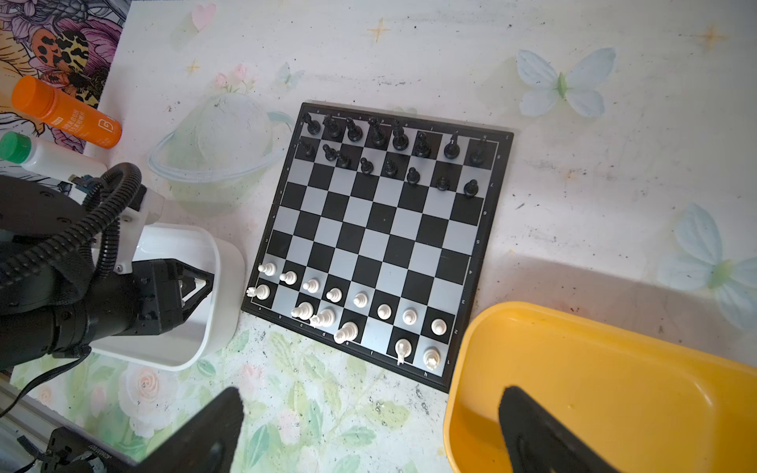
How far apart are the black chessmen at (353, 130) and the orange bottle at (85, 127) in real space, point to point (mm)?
About 457 mm
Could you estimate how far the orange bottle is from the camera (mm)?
About 436 mm
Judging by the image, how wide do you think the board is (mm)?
About 280 mm
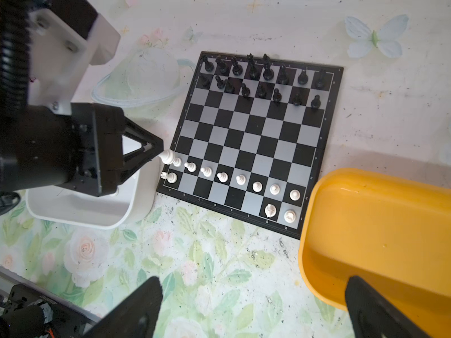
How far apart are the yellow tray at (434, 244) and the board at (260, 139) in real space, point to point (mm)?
About 299 mm
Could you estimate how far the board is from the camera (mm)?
About 337 mm
